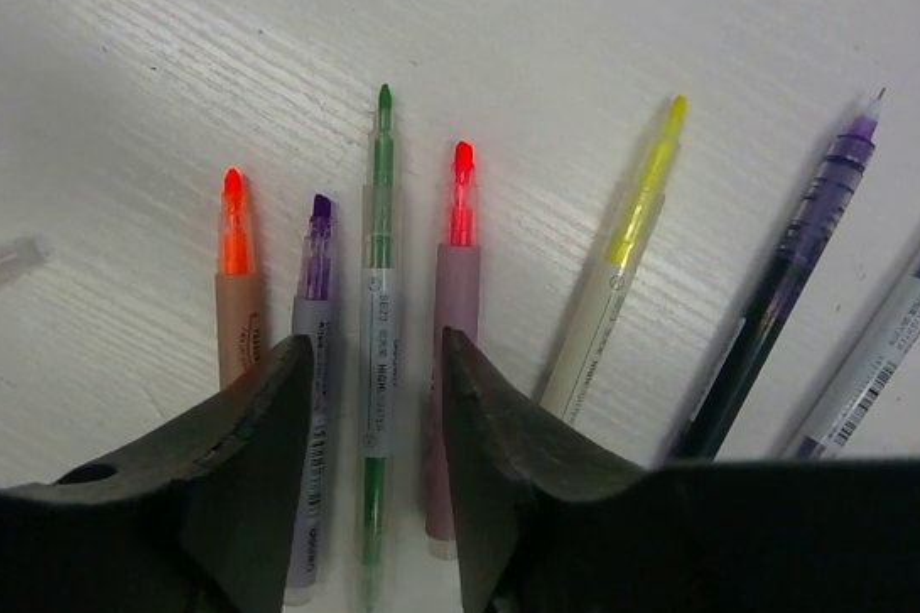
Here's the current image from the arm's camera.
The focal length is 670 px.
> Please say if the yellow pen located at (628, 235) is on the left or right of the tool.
Right
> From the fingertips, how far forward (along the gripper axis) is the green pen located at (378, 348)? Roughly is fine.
1 centimeter
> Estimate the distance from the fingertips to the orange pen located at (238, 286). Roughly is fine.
4 centimeters
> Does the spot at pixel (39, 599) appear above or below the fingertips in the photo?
Below
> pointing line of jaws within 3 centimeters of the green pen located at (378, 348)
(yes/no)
Yes
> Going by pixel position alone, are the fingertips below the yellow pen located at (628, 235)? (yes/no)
Yes
